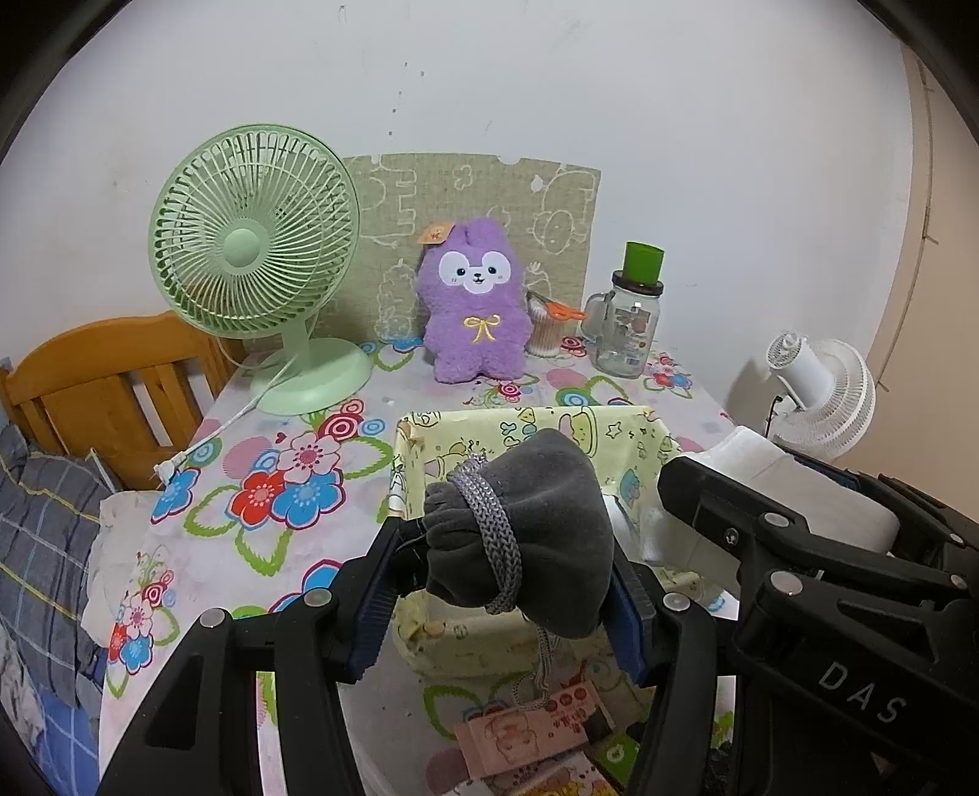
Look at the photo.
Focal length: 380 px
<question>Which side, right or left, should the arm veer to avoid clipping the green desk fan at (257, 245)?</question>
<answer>right</answer>
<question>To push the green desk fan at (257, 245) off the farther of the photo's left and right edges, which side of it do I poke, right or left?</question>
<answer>left</answer>
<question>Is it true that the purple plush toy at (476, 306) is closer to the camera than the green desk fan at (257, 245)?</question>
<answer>no</answer>
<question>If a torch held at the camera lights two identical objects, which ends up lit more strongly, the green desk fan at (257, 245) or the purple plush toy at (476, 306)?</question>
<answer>the green desk fan</answer>
